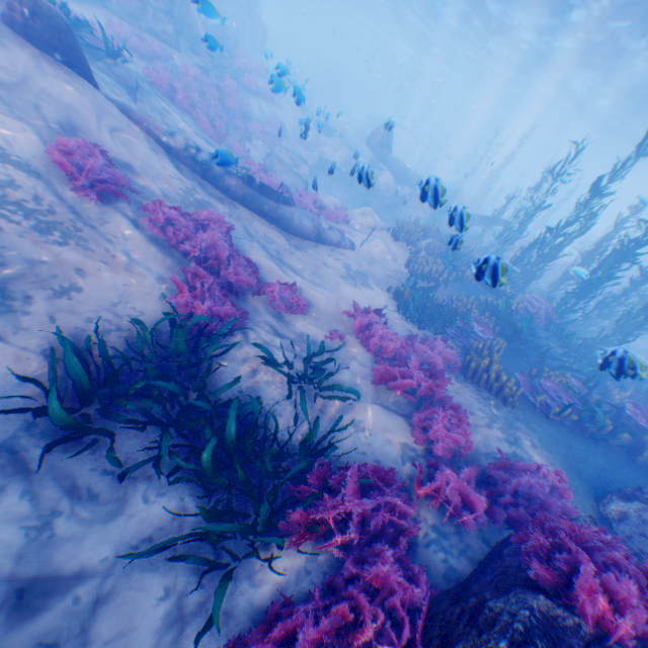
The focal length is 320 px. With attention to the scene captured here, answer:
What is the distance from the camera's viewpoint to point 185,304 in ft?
19.6

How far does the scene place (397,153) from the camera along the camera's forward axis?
35.6m

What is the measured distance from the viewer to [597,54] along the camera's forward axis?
20.9 meters

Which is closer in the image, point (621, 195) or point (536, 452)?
point (536, 452)

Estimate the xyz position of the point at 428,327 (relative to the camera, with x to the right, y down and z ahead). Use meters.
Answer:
(3.36, 0.11, 10.39)

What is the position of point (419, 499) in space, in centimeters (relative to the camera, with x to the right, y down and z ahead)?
(145, 267, 492)

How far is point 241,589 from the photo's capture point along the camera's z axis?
3.59 meters

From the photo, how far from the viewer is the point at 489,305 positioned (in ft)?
38.7

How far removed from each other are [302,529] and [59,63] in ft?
37.0

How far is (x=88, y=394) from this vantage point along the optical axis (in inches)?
160

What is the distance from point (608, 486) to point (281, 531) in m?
6.72

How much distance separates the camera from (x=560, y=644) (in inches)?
116

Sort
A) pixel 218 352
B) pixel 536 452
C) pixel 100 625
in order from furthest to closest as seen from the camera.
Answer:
pixel 536 452 → pixel 218 352 → pixel 100 625

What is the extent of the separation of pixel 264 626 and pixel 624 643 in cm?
329

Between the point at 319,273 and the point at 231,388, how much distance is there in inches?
211

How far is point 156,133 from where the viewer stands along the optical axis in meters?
8.85

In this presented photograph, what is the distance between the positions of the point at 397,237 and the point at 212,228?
878cm

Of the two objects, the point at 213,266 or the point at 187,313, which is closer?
the point at 187,313

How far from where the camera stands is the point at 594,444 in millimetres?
7625

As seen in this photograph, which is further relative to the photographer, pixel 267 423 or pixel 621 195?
pixel 621 195

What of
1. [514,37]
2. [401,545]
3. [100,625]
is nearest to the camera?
[100,625]

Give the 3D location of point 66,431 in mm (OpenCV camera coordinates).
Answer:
(-3156, 1321, 3969)

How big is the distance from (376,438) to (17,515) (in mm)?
4688
